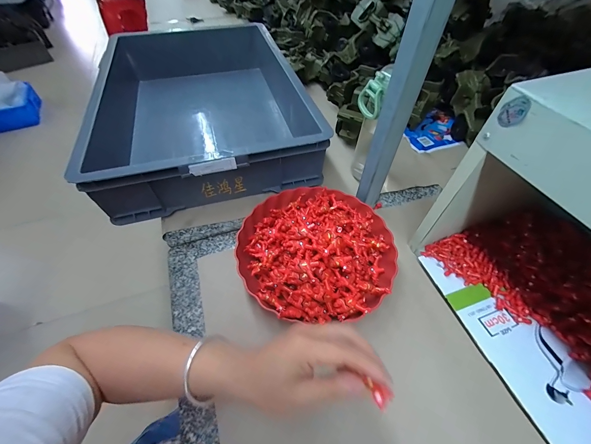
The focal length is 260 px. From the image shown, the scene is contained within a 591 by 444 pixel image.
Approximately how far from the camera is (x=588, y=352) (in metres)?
0.348

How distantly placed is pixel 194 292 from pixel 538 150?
17.91 inches

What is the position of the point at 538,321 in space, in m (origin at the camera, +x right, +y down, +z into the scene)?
(0.346, 0.141, 0.376)

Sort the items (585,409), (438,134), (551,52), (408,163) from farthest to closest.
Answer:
(551,52)
(438,134)
(408,163)
(585,409)

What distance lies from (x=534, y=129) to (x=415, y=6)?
0.568 ft

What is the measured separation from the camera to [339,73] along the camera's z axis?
2.343ft

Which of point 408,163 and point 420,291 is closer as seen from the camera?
point 420,291

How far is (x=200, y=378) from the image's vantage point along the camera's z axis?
25.6cm

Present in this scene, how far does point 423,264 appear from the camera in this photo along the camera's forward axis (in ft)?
1.437

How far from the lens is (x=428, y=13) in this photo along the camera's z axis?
0.883ft

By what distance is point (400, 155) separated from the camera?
2.037 ft

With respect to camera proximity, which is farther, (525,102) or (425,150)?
(425,150)

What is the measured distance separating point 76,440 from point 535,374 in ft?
1.677

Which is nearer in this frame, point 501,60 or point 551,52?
point 501,60

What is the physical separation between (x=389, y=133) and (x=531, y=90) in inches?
6.19

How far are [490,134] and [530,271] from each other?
0.868 feet

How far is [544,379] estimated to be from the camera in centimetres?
33.8

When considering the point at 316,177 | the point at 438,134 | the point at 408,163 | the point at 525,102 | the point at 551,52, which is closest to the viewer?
the point at 525,102

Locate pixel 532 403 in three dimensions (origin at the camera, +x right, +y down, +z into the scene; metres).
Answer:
(0.289, 0.221, 0.322)

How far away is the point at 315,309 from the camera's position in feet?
1.114

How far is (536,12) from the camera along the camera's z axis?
1.241m

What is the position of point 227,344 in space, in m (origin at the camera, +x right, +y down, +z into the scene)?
(-0.073, 0.131, 0.283)

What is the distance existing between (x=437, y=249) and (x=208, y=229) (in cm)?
40.5
